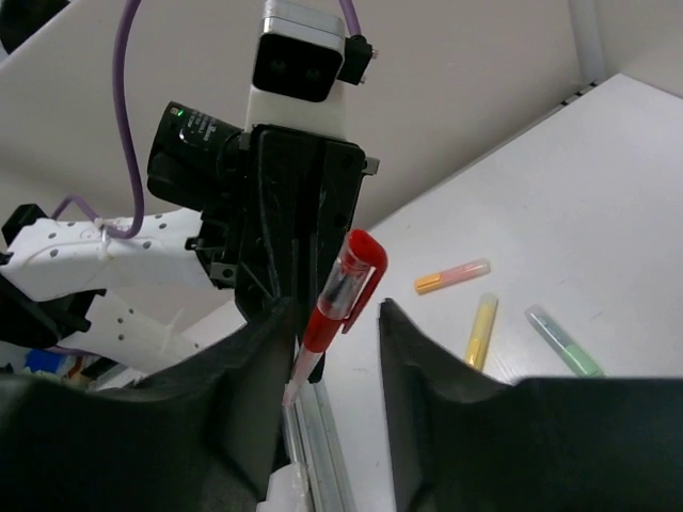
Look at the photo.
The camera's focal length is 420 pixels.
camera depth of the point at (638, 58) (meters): 0.678
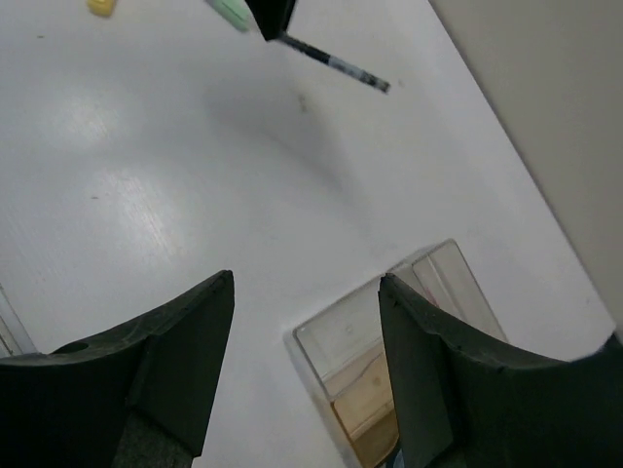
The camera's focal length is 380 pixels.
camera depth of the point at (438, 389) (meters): 0.072
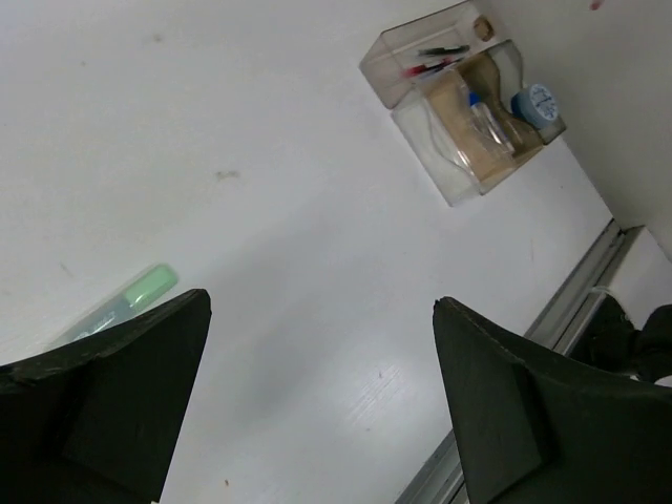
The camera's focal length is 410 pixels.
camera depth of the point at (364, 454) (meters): 0.430
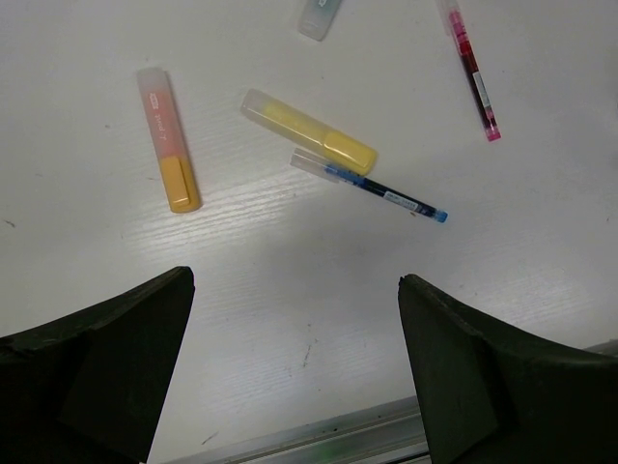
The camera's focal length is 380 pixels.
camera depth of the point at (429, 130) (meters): 0.323
